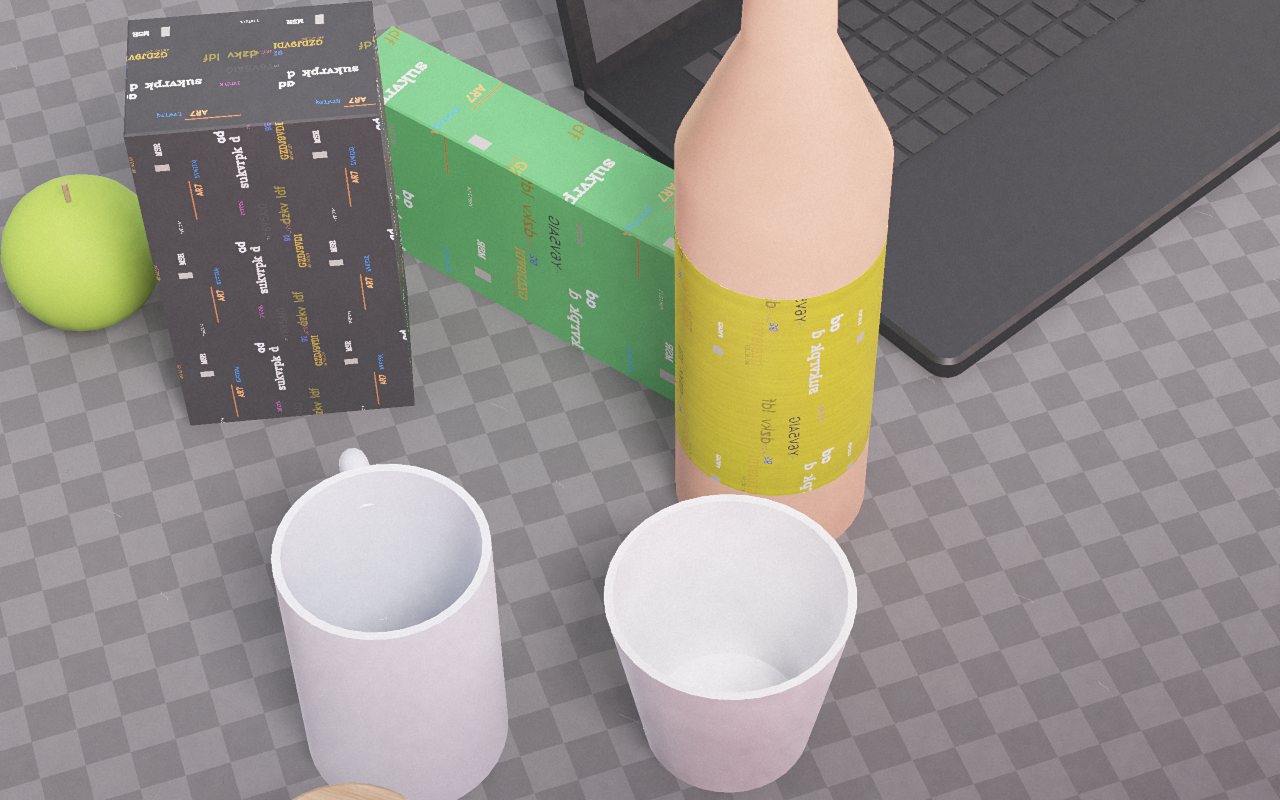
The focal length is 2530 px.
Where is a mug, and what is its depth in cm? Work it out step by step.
Location: (386, 578)
Opposite edges: (286, 635), (497, 614)
Apparent span = sqrt((497 - 286)^2 + (635 - 614)^2) = 212 px
True span: about 7.2 cm
Distance from the camera = focal length * true span / apparent span = 2530 * 7.2 / 212 = 85.9 cm
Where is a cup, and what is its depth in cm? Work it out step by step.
Location: (729, 632)
Opposite edges: (697, 498), (788, 769)
Apparent span = sqrt((788 - 697)^2 + (769 - 498)^2) = 286 px
True span: about 10.4 cm
Distance from the camera = focal length * true span / apparent span = 2530 * 10.4 / 286 = 92.0 cm
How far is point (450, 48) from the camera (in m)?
1.190
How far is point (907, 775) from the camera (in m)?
0.930
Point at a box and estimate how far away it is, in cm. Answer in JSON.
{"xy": [533, 209], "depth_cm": 102.0}
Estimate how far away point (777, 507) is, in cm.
90.9
